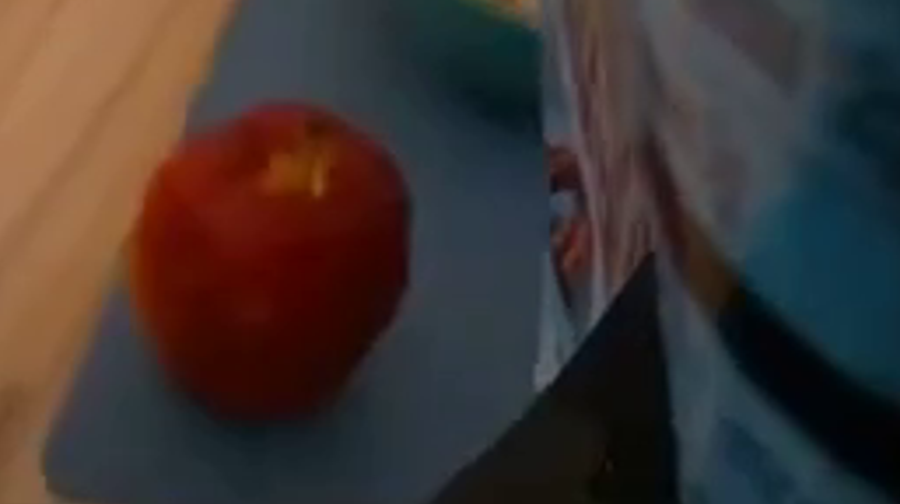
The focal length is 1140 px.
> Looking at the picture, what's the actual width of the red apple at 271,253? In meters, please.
roughly 0.07 m
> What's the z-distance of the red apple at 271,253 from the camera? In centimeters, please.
roughly 28 cm
